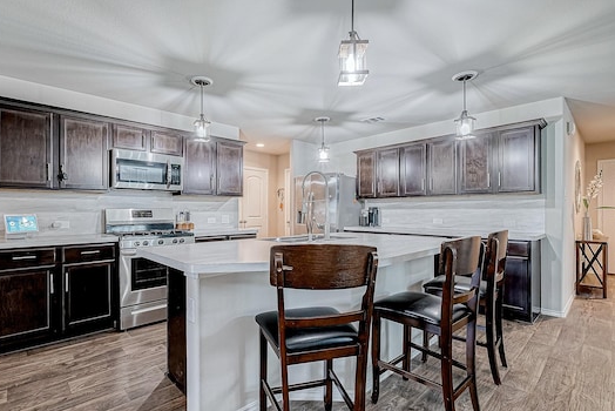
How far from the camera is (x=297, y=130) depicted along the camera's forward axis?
5366mm

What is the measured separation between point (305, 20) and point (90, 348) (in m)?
3.21

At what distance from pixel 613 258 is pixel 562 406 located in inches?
230

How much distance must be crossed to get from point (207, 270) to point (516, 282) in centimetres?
364

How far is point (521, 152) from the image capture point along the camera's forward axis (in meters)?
4.05

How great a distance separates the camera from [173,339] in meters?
2.18

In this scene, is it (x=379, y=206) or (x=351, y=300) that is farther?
(x=379, y=206)

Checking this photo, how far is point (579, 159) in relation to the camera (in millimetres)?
5468

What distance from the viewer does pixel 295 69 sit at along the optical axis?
3061 millimetres

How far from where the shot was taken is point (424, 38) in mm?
2569

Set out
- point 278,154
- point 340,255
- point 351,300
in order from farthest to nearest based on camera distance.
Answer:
point 278,154 → point 351,300 → point 340,255

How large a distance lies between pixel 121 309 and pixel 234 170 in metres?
2.37

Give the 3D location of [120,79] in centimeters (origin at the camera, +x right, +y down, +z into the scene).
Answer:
(-186, -125, 316)

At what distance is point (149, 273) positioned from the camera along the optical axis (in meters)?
3.40

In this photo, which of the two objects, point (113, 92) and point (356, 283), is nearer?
point (356, 283)

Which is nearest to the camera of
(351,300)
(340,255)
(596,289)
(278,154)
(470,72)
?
(340,255)

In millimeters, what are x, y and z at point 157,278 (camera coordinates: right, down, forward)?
(-1629, 795, 3468)

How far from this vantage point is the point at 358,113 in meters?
4.48

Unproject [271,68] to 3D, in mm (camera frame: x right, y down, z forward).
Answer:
(-336, -1247, 3027)

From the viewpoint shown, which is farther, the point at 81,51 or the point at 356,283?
the point at 81,51

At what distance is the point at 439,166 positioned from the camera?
474 centimetres

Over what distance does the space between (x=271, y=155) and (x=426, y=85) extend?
4203mm

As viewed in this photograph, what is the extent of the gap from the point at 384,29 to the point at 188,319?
233 centimetres
